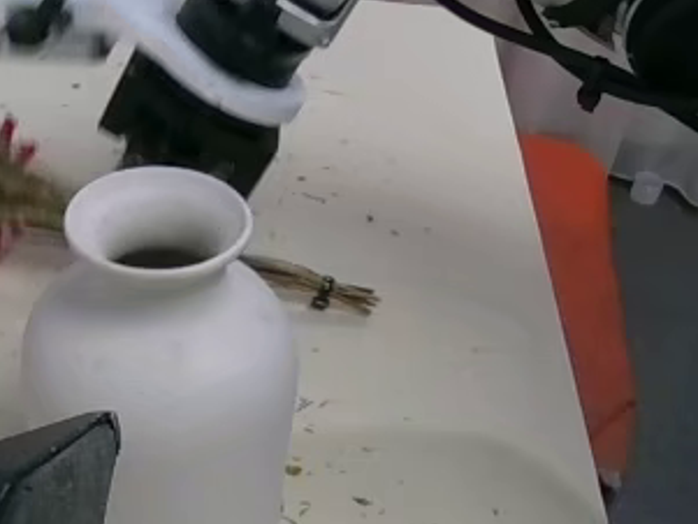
Looking at this photo, what's the depth of the surface at <386, 267>?
Answer: ~445 millimeters
Tell me by how much the surface at <476, 184> is farther from the camera than the surface at <485, 337>.
Answer: ~107 millimeters
Determine whether the surface at <147, 233> is positioned farther from the camera than the surface at <297, 508>. Reply YES or NO.
Answer: NO
